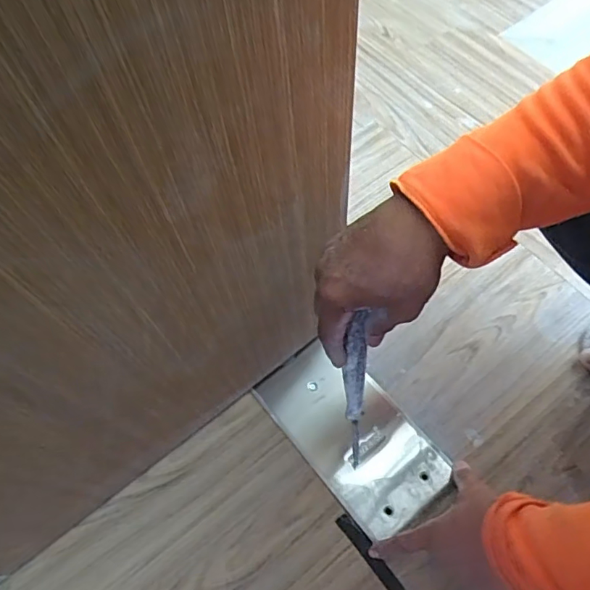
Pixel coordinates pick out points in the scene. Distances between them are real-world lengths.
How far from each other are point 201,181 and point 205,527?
0.43 meters

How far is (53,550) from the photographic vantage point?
56.9 cm

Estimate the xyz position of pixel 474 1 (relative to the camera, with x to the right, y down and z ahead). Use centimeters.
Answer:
(32.7, -53.4, 91.2)

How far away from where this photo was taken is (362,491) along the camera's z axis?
23.01 inches

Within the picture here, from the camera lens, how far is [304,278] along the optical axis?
492 millimetres

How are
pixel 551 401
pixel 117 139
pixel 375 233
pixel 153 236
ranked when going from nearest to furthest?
1. pixel 117 139
2. pixel 153 236
3. pixel 375 233
4. pixel 551 401

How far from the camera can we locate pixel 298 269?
1.557 ft

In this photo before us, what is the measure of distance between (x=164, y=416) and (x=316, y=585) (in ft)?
0.81

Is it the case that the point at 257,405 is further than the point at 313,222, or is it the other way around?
the point at 257,405

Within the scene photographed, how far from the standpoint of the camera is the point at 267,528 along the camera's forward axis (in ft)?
1.87

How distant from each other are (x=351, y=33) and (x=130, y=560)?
1.871 feet

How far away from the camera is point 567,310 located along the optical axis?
660 mm

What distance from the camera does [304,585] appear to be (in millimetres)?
542

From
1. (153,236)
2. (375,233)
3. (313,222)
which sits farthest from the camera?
(313,222)

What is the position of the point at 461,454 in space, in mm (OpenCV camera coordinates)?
(196, 188, 590)

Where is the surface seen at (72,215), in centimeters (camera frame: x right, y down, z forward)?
(-11.7, -4.2, 26.3)

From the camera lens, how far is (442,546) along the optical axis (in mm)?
497

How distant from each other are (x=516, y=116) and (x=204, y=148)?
20.6cm

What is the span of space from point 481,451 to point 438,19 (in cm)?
74.8

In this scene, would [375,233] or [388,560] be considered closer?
[375,233]

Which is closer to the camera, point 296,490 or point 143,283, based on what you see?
point 143,283

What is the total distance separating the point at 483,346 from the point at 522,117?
0.38 meters

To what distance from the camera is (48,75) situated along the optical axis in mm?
204
